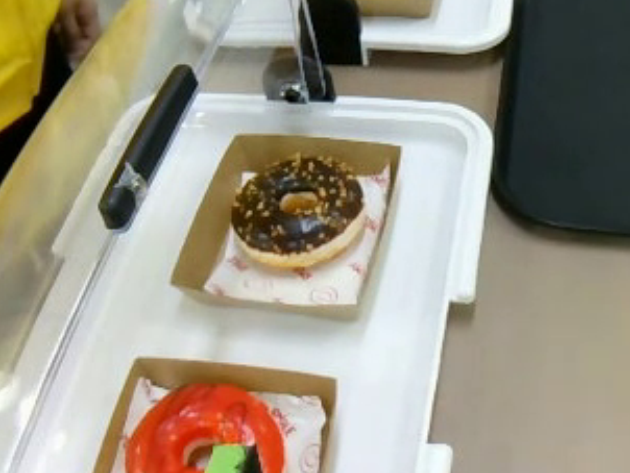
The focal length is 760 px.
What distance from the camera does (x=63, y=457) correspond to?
1.488ft

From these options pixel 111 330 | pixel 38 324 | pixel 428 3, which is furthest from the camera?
pixel 428 3

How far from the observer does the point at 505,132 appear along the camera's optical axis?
574 millimetres

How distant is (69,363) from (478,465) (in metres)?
0.279

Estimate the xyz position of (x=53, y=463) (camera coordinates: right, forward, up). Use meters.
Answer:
(-0.170, 0.453, -0.144)

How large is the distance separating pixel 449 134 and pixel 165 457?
0.318 m

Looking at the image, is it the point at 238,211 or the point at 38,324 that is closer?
the point at 38,324

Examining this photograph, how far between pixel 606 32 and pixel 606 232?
9.75 inches

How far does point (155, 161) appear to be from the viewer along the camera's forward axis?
323mm

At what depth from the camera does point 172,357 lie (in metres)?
0.491

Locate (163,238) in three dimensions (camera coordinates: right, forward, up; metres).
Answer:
(-0.114, 0.560, -0.002)

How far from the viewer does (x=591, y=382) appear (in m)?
0.435

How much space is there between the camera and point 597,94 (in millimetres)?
594

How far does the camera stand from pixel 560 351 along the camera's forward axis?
45.4cm

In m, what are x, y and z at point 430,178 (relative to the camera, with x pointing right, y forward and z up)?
(0.086, 0.556, 0.043)

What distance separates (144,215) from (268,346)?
0.163 meters

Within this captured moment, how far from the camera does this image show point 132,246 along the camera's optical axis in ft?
1.836

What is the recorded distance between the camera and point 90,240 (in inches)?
12.12

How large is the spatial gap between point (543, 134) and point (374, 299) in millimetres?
201

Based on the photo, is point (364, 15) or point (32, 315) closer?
point (32, 315)

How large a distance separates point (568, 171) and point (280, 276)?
0.229 meters

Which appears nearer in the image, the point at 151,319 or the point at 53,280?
the point at 53,280

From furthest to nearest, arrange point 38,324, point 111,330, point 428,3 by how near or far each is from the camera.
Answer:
point 428,3 > point 111,330 > point 38,324
